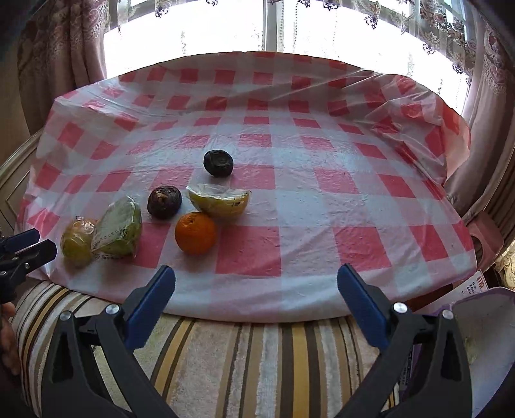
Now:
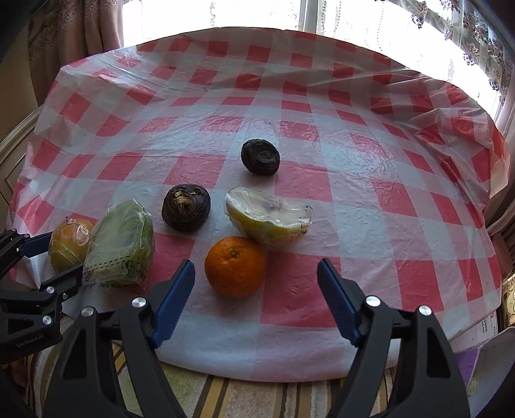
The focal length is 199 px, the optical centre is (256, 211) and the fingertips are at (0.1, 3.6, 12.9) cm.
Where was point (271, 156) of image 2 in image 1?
[226, 161]
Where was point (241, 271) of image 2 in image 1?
[195, 230]
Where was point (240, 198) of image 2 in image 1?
[197, 187]
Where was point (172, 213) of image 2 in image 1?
[154, 205]
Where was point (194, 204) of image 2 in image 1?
[169, 198]
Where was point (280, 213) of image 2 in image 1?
[223, 194]
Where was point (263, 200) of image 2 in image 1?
[214, 188]
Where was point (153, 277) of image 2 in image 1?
[141, 251]
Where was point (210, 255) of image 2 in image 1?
[177, 224]
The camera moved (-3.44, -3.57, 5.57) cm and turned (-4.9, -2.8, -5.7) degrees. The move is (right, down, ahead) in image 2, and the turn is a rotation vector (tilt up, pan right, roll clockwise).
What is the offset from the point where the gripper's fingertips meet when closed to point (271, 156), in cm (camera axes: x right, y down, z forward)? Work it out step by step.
In image 1: (226, 161)
Lens distortion: small
Without the rotation = (226, 161) rotated by (4.9, 2.8, 5.7) degrees = (241, 140)
Parallax in x = 241 - 271 = -30 px
Pixels from centre = 241 - 256 = -15 px
Depth = (focal length * move right - pixels from centre * move ahead) / parallax = (199 * (-3.44) - (-15) * 5.57) / (-30) = (-684.56 - (-83.55)) / (-30) = -601.01 / (-30) = 20.0 cm
Right of the camera: about 1.5 cm
Down from the camera: about -5.8 cm
Offset = (right, down, depth) - fingertips = (1.5, -5.8, 20.0) - (0.1, 3.6, 12.9) = (1.4, -9.4, 7.1) cm
Between the fingers? no
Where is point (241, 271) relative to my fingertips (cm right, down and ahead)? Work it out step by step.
In image 1: (195, 230)
Lens distortion: small
Without the rotation = (195, 230) rotated by (4.9, 2.8, 5.7) degrees = (205, 207)
Parallax in y = 207 - 271 = -64 px
Pixels from centre = 207 - 211 = -4 px
Depth = (focal length * move down - pixels from centre * move ahead) / parallax = (199 * (-3.57) - (-4) * 5.57) / (-64) = (-710.43 - (-22.28)) / (-64) = -688.15 / (-64) = 10.8 cm
Right of the camera = (x - centre x) * depth / focal length = (241 - 256) * 10.8 / 199 = -0.8 cm
Down from the camera = (y - centre y) * depth / focal length = (271 - 211) * 10.8 / 199 = 3.3 cm
Offset = (right, down, depth) - fingertips = (-0.8, 3.3, 10.8) - (0.1, 3.6, 12.9) = (-0.9, -0.3, -2.1) cm
Between the fingers? yes
